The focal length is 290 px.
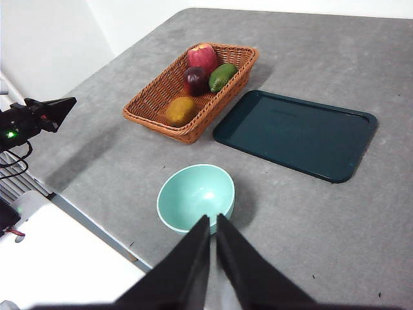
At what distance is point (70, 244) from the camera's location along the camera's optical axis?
49.5cm

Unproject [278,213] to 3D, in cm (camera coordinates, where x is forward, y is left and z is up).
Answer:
(43.9, -10.1, -9.0)

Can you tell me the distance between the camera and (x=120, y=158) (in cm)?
61.0

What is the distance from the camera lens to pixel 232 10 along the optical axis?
3.198 feet

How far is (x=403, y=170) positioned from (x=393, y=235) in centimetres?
11.2

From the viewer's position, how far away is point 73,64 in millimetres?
1469

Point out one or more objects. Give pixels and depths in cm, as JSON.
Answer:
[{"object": "flat dark teal tray", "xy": [295, 133], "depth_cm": 53.2}]

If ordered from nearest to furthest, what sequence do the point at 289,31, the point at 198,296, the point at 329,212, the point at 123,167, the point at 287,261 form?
the point at 198,296
the point at 287,261
the point at 329,212
the point at 123,167
the point at 289,31

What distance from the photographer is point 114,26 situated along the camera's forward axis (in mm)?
1429

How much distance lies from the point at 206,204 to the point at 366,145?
0.277m

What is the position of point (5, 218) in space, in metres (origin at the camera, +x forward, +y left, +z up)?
(0.537, 0.380, -0.118)

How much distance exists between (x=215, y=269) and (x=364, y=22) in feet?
2.296

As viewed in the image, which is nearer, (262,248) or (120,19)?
(262,248)

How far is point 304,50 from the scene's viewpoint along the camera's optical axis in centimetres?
71.0

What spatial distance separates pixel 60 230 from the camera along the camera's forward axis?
0.522 m

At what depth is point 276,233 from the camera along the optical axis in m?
0.417

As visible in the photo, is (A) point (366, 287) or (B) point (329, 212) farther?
(B) point (329, 212)

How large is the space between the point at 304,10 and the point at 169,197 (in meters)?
0.703
